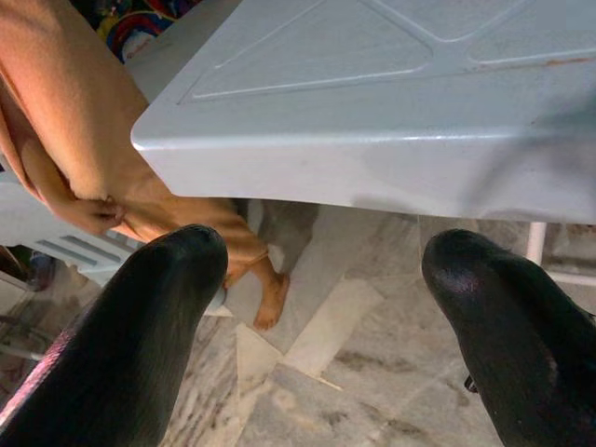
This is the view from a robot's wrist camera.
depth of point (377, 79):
142 millimetres
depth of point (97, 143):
508 millimetres
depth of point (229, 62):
216 millimetres
